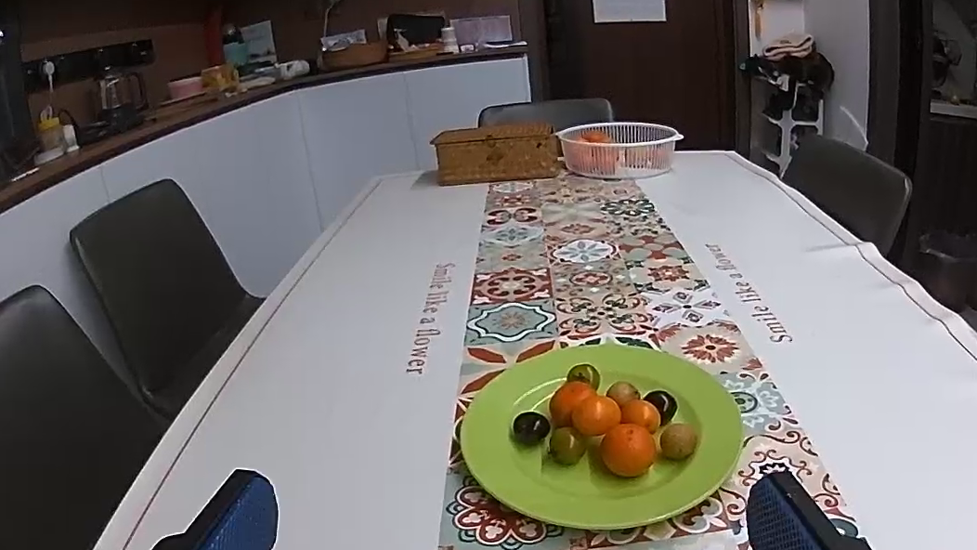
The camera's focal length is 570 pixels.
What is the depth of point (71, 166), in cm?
84.8
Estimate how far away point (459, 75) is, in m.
1.969
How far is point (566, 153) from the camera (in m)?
1.166
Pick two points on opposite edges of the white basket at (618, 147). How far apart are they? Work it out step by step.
Physical size ≈ 23.4 cm
Opposite edges: (563, 154), (675, 146)
Size in pixels = √((675 - 563)² + (154 - 146)²) = 112 px
